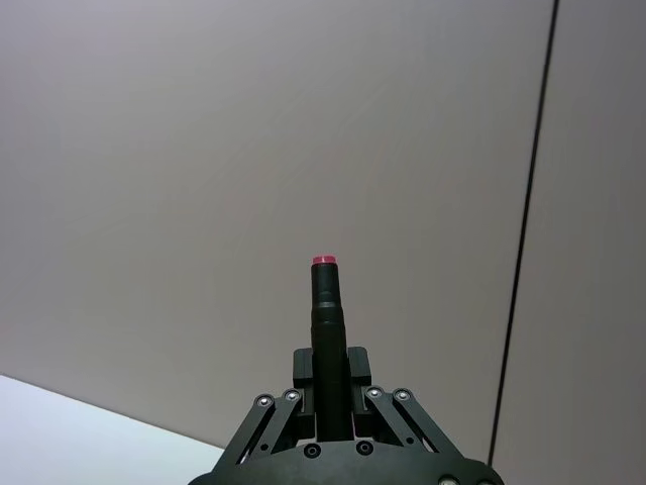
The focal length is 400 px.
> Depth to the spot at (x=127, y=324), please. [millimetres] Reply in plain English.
The spot at (x=127, y=324) lies at roughly 535 millimetres from the camera.
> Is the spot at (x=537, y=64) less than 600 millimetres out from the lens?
Yes.
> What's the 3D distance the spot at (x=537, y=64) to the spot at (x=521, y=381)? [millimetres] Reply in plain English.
A straight line from the spot at (x=537, y=64) to the spot at (x=521, y=381) would be 283 millimetres long.
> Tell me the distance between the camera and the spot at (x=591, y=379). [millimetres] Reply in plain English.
The photo places the spot at (x=591, y=379) at a depth of 343 millimetres.
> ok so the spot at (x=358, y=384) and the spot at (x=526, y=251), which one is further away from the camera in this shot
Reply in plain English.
Out of the spot at (x=358, y=384) and the spot at (x=526, y=251), the one further from the camera is the spot at (x=526, y=251).
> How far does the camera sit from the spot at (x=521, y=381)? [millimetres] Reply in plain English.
From where the picture was taken, the spot at (x=521, y=381) is about 364 millimetres away.
